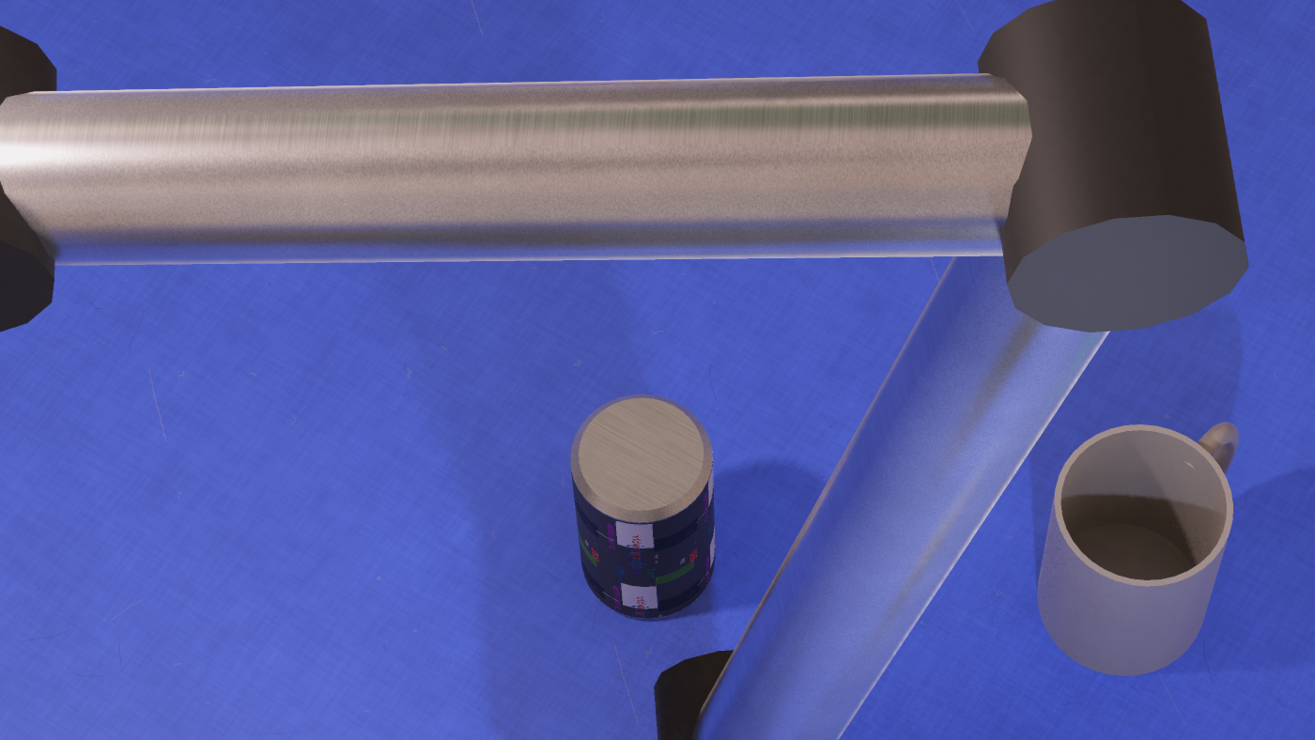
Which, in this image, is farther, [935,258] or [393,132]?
[935,258]

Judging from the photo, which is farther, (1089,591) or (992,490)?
(1089,591)

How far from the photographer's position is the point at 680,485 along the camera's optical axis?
1.576 metres

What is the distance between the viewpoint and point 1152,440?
160.6 cm

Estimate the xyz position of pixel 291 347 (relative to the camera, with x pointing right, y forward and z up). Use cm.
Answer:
(-18.7, 175.2, 1.1)

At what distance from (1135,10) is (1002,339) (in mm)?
124

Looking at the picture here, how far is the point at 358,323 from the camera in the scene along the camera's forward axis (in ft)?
5.765

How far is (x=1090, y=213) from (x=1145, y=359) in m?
0.747

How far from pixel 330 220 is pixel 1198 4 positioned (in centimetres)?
87.5

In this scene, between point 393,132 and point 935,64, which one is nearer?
point 393,132

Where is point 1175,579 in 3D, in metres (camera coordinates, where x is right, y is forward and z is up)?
(0.236, 1.562, -0.096)

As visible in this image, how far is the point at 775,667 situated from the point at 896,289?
17.56 inches

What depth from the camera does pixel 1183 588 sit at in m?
1.572

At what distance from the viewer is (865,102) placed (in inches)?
40.85

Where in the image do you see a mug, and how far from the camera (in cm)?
[1136,531], 168.8 cm

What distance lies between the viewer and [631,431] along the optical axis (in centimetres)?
158.9

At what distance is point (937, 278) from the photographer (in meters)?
1.760

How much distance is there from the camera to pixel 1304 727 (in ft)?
5.394
